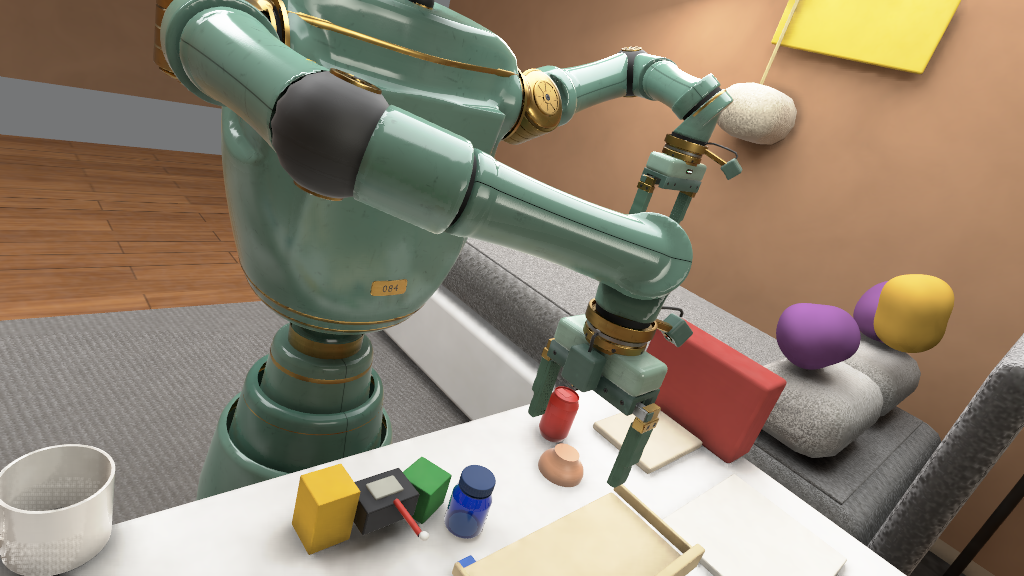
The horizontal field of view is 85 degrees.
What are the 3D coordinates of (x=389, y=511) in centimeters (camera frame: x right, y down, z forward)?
(-14.1, 25.8, 65.3)

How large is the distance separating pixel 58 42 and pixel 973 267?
616.4cm

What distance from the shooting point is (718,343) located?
1095 millimetres

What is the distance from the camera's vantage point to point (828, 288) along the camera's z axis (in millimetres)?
2376

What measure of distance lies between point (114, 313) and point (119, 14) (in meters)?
3.971

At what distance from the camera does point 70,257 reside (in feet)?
7.788

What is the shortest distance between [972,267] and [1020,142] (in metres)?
0.440

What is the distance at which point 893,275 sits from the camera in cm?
220.5

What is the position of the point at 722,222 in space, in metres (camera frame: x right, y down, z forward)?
(1.001, -0.312, 2.691)

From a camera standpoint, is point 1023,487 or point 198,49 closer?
point 198,49

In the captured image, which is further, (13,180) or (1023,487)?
(13,180)

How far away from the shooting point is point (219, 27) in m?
0.503

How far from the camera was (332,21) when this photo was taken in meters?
0.652

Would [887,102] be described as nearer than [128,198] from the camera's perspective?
Yes

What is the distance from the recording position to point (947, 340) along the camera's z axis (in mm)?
2095

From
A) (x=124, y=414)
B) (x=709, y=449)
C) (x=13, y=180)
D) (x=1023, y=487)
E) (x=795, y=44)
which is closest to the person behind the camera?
(x=709, y=449)

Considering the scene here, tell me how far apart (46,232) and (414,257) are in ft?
8.315

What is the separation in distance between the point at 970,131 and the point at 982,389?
1479mm

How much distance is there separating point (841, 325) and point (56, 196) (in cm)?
345.7

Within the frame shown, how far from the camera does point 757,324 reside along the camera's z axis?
8.532 feet

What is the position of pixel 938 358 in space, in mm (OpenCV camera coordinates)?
(1597, 264, 2118)

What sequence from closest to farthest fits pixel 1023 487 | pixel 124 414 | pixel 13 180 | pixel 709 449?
pixel 709 449 < pixel 124 414 < pixel 1023 487 < pixel 13 180

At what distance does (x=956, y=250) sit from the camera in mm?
2060
